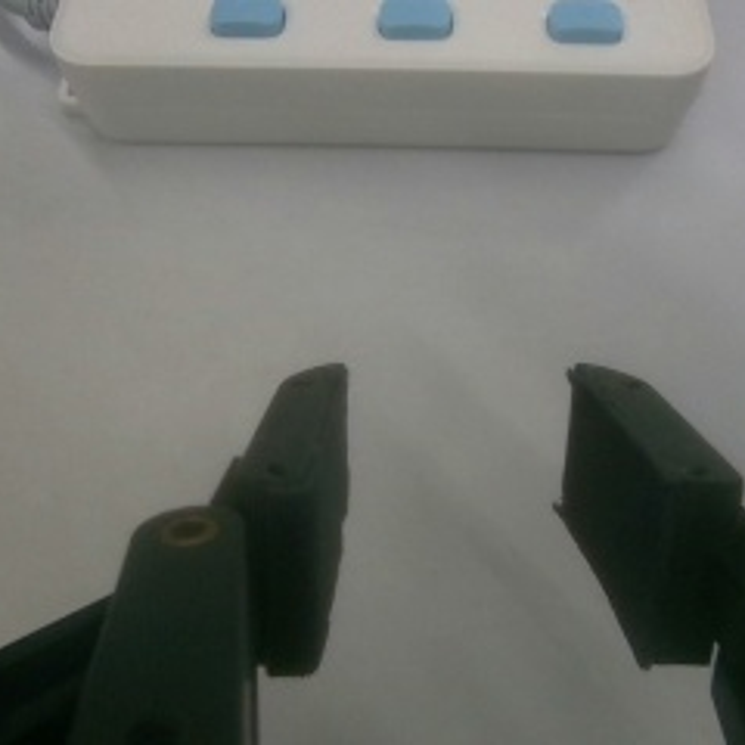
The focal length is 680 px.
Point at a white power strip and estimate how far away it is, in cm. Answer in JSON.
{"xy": [436, 72], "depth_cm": 16.6}
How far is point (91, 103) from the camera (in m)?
0.18
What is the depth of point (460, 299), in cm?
17.1
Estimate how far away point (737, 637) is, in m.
0.07
